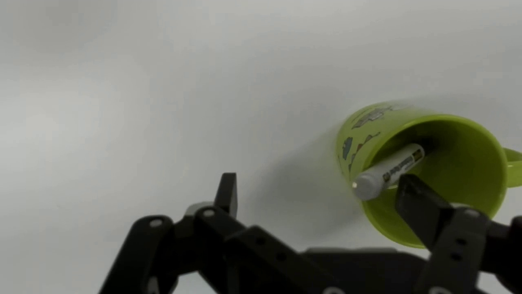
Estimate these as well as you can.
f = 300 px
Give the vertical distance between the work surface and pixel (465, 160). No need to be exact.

7 cm

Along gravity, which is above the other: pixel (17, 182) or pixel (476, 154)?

pixel (476, 154)

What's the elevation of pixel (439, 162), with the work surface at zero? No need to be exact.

4 cm

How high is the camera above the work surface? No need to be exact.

28 cm

